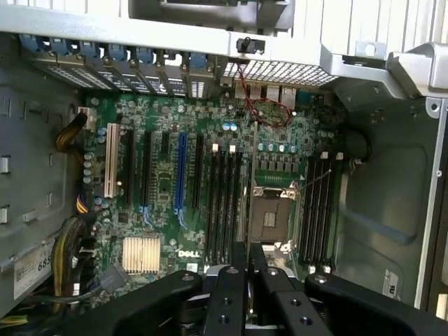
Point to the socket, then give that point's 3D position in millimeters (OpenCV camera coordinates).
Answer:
(271, 219), at (62, 62, 353)

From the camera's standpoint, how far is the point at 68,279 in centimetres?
26.5

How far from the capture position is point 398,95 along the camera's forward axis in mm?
218

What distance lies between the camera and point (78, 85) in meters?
0.30

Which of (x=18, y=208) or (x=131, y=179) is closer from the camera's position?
(x=18, y=208)

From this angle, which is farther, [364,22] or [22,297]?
[364,22]

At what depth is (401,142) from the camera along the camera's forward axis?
0.838 ft

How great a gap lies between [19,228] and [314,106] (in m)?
0.34

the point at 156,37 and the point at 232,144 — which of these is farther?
the point at 232,144

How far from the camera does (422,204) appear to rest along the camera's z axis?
0.22m

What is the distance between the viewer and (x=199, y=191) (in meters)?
0.34

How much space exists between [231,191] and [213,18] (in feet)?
0.72

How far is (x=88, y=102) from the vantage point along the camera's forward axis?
1.062 feet

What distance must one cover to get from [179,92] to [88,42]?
0.402 ft

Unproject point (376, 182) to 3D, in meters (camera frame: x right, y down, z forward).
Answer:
(0.165, 0.012, 0.295)

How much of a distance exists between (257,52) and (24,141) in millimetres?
201

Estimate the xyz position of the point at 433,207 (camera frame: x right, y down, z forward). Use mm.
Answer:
(166, 28, 215)

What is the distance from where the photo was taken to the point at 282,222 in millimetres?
355
